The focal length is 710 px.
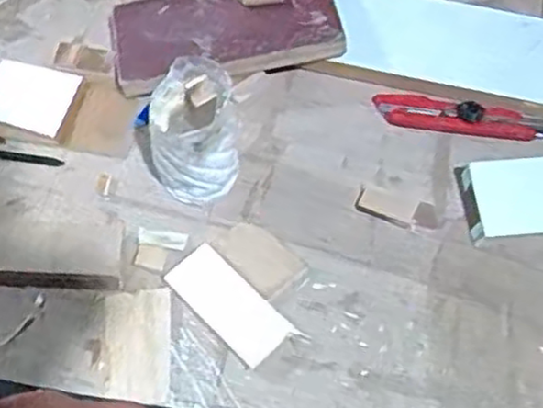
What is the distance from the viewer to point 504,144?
0.60m

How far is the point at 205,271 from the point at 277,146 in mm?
134

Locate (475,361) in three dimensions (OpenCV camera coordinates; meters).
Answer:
(0.149, 0.115, 0.518)

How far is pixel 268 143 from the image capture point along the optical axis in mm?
607

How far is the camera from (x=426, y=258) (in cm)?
55.4

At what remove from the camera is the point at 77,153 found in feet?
1.94

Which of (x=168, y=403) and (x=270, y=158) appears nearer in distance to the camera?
(x=168, y=403)

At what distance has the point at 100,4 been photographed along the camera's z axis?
0.68 meters

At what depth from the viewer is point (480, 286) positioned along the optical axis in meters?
0.55

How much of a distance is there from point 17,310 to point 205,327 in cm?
14.0

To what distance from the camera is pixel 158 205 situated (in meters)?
0.58

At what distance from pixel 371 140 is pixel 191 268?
0.19 meters

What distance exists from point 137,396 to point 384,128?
301 millimetres

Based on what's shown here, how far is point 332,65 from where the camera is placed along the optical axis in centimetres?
62.8

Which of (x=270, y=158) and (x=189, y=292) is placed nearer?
(x=189, y=292)

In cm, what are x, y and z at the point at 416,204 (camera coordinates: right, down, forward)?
(11.7, 0.0, 57.4)

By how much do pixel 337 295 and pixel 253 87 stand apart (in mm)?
200

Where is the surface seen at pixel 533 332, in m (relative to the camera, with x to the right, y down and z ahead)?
(0.196, 0.096, 0.531)

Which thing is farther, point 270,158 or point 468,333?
point 270,158

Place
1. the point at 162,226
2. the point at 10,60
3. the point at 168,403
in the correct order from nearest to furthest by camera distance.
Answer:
1. the point at 168,403
2. the point at 162,226
3. the point at 10,60

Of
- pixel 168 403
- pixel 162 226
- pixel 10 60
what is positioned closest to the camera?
pixel 168 403

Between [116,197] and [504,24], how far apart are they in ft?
1.25

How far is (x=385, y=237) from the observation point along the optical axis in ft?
1.84
